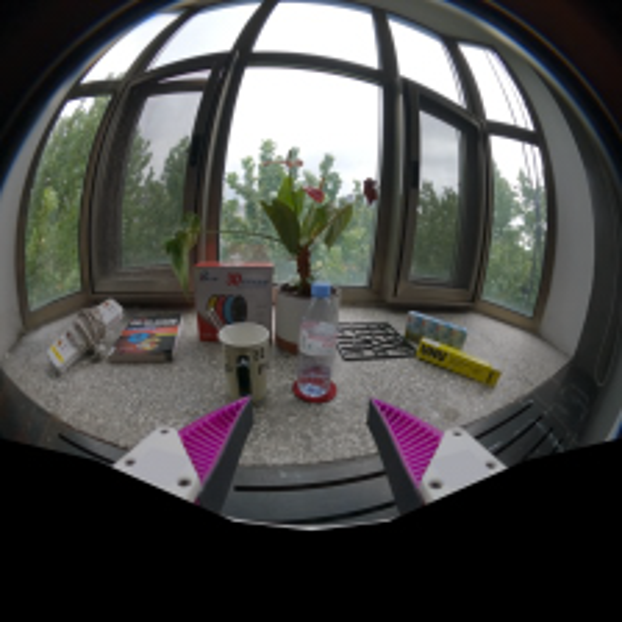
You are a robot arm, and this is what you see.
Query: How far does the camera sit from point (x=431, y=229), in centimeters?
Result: Roughly 99.0 centimeters from the viewpoint.
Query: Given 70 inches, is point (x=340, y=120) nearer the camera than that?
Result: yes
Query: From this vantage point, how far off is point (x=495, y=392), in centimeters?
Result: About 45.0 centimeters.
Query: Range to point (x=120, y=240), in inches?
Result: 29.7 inches, roughly.
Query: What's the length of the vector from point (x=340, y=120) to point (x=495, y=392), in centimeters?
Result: About 110.6 centimeters.
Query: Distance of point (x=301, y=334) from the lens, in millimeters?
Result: Roughly 421 millimeters.
